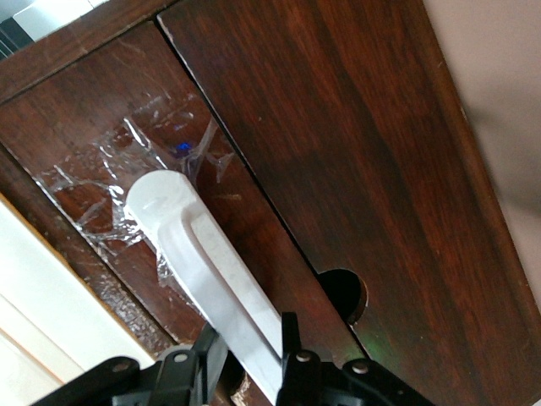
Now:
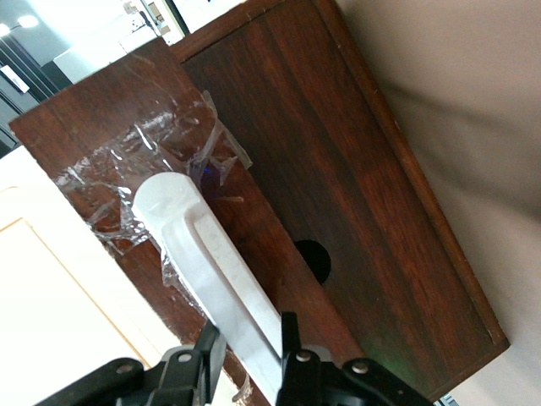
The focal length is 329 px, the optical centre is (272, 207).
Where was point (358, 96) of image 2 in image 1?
[418, 71]
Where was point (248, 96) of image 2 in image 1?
[264, 67]
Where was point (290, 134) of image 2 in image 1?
[323, 125]
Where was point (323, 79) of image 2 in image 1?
[372, 43]
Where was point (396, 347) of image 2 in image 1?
[438, 392]
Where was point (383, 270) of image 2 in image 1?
[430, 302]
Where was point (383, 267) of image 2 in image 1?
[430, 299]
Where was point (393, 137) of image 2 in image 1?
[458, 130]
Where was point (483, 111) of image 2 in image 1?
out of view
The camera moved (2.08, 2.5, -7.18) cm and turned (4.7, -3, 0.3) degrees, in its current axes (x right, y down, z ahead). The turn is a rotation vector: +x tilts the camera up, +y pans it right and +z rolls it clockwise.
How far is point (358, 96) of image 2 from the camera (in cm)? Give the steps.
Match in image 1: (418, 71)
Lens distortion: small
Corrected for the turn = (418, 71) rotated by (-4.7, 3, -0.3) degrees = (434, 98)
Disparity in x = 434 − 358 = 76 px
Pixels from centre = 434 − 272 = 162 px
Depth = (focal length × move right − pixels from centre × move ahead) ÷ disparity = (329 × 2.08 − 162 × (-7.18)) ÷ 76 = (684.32 − (-1163.16)) ÷ 76 = 1847.48 ÷ 76 = 24.3 cm
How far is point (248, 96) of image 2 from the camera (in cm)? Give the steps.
Match in image 1: (264, 67)
Lens distortion: small
Corrected for the turn = (264, 67) rotated by (-4.7, 3, -0.3) degrees = (281, 98)
Disparity in x = 281 − 248 = 33 px
Pixels from centre = 281 − 272 = 9 px
Depth = (focal length × move right − pixels from centre × move ahead) ÷ disparity = (329 × 2.08 − 9 × (-7.18)) ÷ 33 = (684.32 − (-64.62)) ÷ 33 = 748.94 ÷ 33 = 22.7 cm
